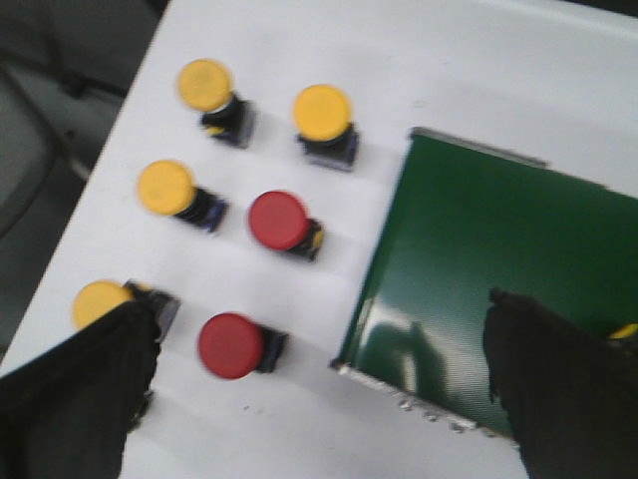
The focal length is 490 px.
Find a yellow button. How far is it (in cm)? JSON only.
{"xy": [322, 112], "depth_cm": 30.5}
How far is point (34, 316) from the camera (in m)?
0.379
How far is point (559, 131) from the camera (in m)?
0.358
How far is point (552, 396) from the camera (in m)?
0.082
